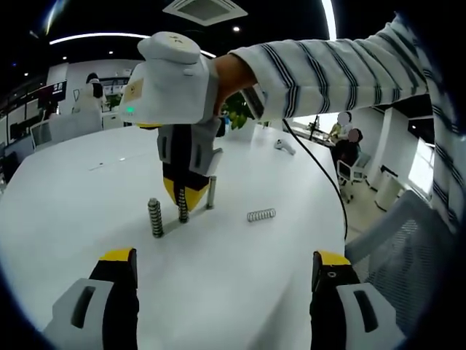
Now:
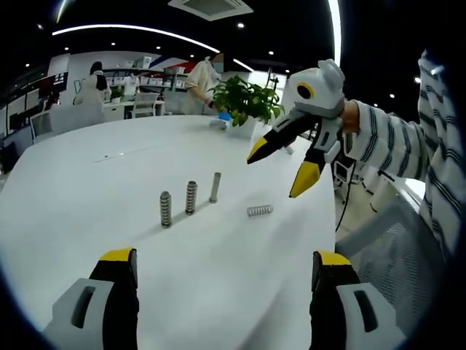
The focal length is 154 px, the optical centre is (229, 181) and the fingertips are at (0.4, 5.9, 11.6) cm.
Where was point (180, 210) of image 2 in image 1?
[173, 218]
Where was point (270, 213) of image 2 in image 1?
[272, 217]
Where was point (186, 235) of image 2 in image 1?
[181, 242]
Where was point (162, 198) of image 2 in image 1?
[150, 206]
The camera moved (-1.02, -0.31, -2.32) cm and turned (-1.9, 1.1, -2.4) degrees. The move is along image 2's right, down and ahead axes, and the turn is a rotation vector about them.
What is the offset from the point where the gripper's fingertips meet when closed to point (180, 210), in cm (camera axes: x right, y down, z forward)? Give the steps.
Match in image 1: (173, 218)
Lens distortion: too large to triangulate
Depth by eye ≈ 25.1 cm
Right of the camera ≈ -8.2 cm
Down from the camera ≈ 4.9 cm
Offset = (right, down, depth) - fingertips = (-8.2, 4.9, 25.1) - (0.4, 5.9, 11.6) = (-8.6, -1.0, 13.5) cm
Would closing now pinch that exact spot? no
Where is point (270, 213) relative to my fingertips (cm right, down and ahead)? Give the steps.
Match in image 1: (272, 217)
Lens distortion: small
With the camera's turn undone = (272, 217) rotated by (1.9, -1.1, 2.4) degrees = (267, 213)
Parallax in x = 267 - 270 = -3 px, too small to triangulate
Depth by eye ≈ 29.4 cm
Right of the camera ≈ 8.2 cm
Down from the camera ≈ 6.3 cm
Offset = (right, down, depth) - fingertips = (8.2, 6.3, 29.4) - (0.4, 5.9, 11.6) = (7.8, 0.4, 17.8) cm
Would closing now pinch that exact spot? no
